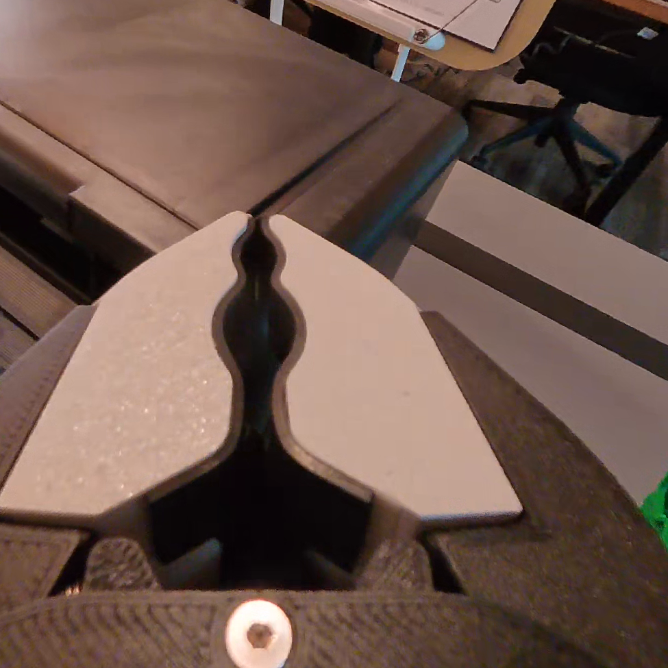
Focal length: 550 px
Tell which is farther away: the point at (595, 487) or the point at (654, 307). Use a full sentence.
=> Of the point at (595, 487) and the point at (654, 307), the more distant from the viewpoint is the point at (654, 307).
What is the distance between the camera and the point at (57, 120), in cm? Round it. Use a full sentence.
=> From the viewpoint of this photo, the point at (57, 120) is 15 centimetres away.
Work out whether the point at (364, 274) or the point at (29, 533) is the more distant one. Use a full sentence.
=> Ranking the point at (364, 274) and the point at (29, 533) by depth, the farther comes out as the point at (364, 274).
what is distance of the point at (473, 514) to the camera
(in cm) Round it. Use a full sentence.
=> In this image, the depth of the point at (473, 514) is roughly 7 centimetres.
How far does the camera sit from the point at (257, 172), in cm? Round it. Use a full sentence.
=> From where the picture was taken, the point at (257, 172) is about 16 centimetres away.
